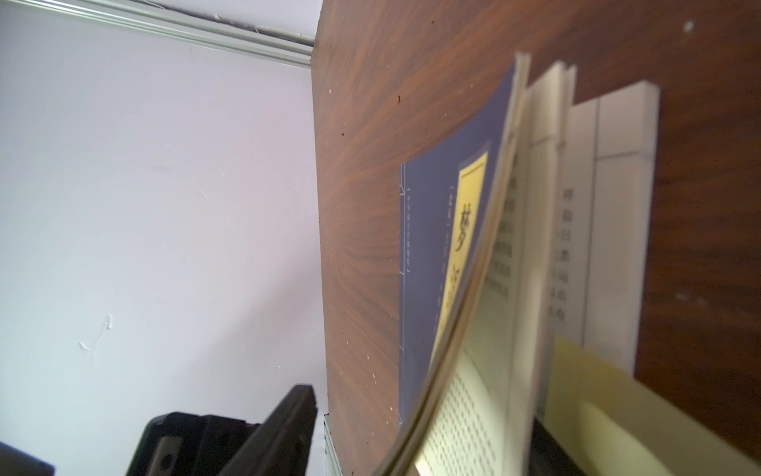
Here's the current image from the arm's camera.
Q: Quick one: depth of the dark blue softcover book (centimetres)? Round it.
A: About 15 centimeters.
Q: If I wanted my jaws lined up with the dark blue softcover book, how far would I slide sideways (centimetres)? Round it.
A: Right 3 centimeters.
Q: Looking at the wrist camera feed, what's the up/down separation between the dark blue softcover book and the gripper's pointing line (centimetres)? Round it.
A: Up 3 centimeters.
